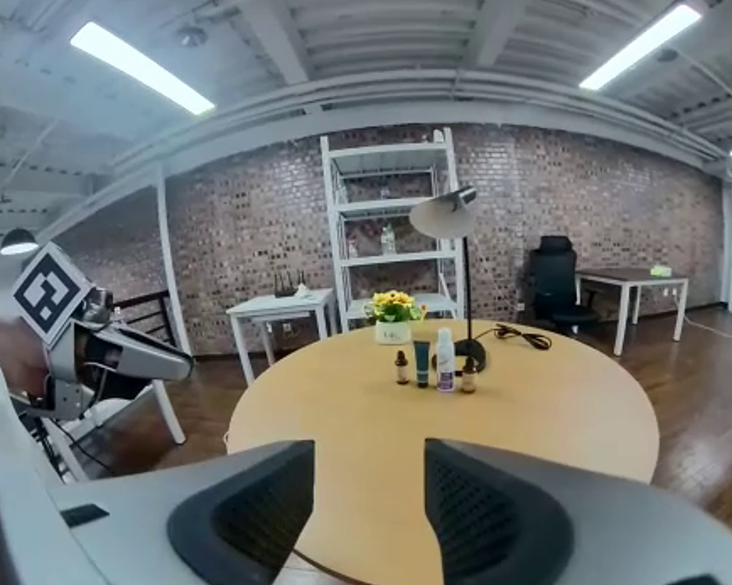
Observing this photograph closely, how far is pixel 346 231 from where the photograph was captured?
2.583 m

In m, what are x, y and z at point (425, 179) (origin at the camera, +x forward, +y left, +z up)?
(2.460, -0.600, 1.157)

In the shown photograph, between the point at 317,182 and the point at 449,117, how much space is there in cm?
154.6

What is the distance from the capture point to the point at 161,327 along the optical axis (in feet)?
8.893

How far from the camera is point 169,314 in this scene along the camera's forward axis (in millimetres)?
2850

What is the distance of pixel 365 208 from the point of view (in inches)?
75.90

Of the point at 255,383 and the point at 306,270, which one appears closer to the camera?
the point at 255,383

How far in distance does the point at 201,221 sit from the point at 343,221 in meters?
1.745

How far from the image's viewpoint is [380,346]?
2.803ft

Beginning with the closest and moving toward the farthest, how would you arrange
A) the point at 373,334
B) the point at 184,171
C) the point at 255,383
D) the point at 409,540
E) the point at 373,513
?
1. the point at 409,540
2. the point at 373,513
3. the point at 255,383
4. the point at 373,334
5. the point at 184,171

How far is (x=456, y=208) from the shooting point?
57.3cm

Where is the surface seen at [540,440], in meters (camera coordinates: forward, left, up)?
(0.323, -0.285, -0.238)

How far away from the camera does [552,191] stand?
7.709 ft

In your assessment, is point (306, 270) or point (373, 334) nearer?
point (373, 334)

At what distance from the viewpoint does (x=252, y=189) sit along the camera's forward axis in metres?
2.623

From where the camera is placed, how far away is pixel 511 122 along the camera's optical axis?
226.9cm

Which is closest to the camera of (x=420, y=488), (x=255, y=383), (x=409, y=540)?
(x=409, y=540)

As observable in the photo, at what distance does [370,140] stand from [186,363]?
9.120 feet

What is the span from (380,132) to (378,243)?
3.861 ft

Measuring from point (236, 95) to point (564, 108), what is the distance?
3.428 meters

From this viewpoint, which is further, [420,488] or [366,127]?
[366,127]

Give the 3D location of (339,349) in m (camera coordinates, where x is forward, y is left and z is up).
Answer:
(0.867, 0.092, -0.199)

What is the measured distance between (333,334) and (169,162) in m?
3.013
